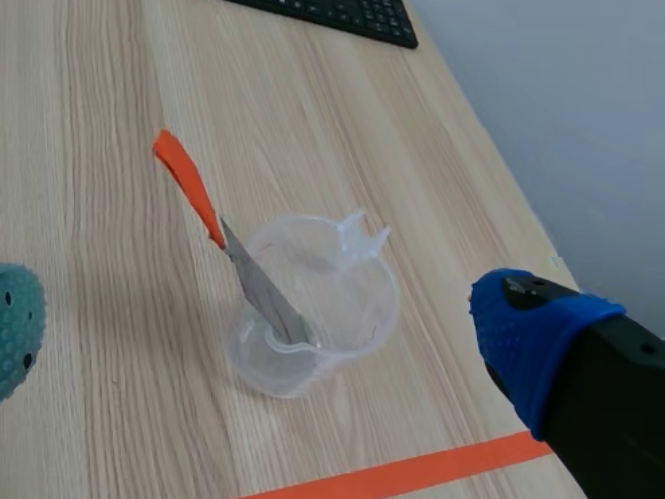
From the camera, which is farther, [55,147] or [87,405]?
[55,147]

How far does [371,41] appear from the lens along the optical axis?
2.155 ft

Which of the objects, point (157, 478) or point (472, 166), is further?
point (472, 166)

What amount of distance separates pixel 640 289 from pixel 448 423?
711 mm

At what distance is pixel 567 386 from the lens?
3.47 inches

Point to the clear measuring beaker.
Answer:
(306, 305)

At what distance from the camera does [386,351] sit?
39.2cm

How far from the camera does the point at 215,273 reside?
0.365 meters

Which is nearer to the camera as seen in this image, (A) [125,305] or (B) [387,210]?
(A) [125,305]

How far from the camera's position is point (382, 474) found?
0.331 meters

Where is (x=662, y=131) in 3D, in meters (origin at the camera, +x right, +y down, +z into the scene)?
(0.473, -0.169, 0.777)

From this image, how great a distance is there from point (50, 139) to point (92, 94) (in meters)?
0.061

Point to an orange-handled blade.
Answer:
(222,232)

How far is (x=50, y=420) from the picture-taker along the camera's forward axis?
0.266m

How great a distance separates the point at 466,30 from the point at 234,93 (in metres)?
0.456

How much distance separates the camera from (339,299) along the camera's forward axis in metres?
0.398

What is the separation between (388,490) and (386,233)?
0.163 meters

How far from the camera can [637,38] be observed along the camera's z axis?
72.7 cm

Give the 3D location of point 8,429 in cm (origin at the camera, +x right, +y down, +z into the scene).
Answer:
(-16.5, 9.2, 25.4)
